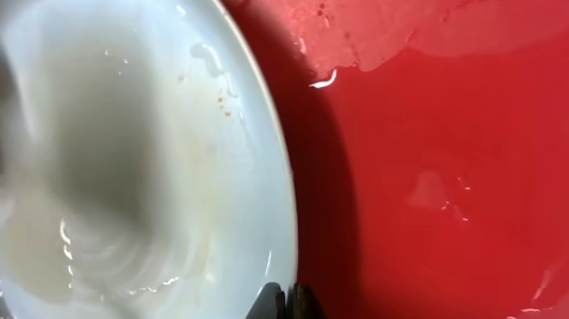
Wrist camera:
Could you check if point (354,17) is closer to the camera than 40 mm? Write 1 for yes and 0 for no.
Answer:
0
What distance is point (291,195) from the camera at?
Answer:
11.0 cm.
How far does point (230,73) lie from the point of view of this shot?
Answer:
11.6 cm.
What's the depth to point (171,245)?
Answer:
13.3 cm.
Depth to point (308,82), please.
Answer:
10.8 cm.
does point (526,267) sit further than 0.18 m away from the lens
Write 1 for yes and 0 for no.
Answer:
0
